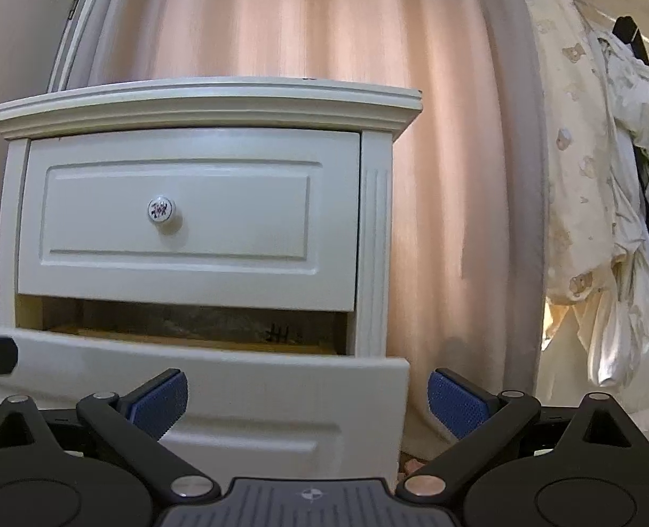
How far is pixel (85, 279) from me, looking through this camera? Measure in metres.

Approximately 0.381 m

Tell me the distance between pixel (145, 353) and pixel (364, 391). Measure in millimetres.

Approximately 126 mm

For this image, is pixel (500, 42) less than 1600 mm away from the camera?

Yes

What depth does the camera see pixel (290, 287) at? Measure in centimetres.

Approximately 40.2 cm

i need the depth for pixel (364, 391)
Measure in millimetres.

Approximately 215 mm

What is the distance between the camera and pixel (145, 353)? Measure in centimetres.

Approximately 20.4 cm

